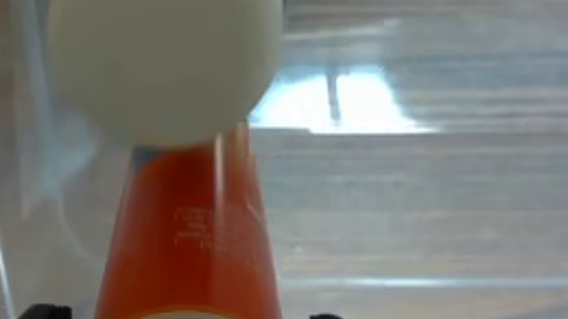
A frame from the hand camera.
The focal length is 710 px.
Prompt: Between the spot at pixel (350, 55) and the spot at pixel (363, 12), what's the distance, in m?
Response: 0.013 m.

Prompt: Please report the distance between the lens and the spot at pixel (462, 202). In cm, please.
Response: 23.8 cm.

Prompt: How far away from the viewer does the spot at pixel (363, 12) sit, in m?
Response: 0.205 m.

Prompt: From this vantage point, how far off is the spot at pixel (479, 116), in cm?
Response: 22.3 cm.

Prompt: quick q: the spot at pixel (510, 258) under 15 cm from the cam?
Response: No.

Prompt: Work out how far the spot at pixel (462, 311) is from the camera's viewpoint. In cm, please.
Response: 25.9 cm.

